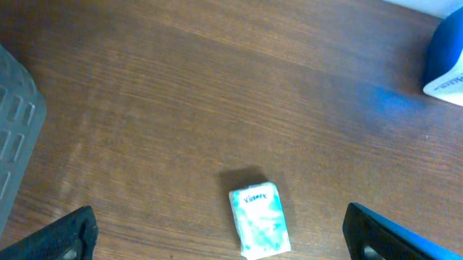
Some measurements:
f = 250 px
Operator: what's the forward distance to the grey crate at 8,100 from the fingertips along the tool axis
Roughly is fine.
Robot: Still 13 cm.
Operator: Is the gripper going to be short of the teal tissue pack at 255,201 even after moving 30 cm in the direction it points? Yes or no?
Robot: No.
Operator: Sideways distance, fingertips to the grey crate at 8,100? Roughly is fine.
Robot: Should be 18 cm left.
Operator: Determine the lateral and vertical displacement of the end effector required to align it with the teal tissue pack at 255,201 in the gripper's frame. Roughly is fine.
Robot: Shift 4 cm right and 12 cm down.
